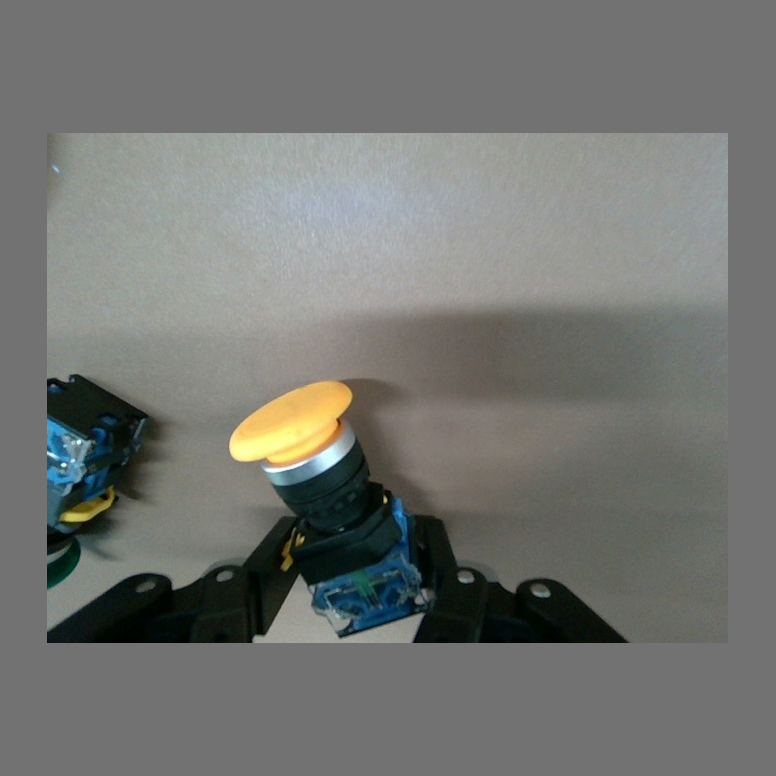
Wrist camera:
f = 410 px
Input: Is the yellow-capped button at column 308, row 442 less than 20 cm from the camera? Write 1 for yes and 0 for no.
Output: 1
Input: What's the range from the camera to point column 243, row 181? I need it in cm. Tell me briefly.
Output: About 13.2 cm from the camera.
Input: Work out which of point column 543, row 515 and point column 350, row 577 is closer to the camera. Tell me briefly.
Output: Point column 350, row 577.
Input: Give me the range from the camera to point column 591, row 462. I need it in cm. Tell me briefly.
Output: Depth: 14.2 cm.
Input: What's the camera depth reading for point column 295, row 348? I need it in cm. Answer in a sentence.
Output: I'd estimate 14.5 cm.
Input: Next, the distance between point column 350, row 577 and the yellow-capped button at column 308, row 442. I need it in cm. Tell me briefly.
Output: Somewhere around 4.5 cm.
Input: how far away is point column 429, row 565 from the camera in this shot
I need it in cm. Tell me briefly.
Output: Around 13.0 cm.
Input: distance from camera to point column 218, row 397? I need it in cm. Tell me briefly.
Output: Approximately 15.3 cm.
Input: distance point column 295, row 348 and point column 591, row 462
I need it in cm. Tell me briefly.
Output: roughly 11.0 cm
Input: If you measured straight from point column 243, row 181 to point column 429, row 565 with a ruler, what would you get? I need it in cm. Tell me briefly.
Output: Approximately 13.7 cm.
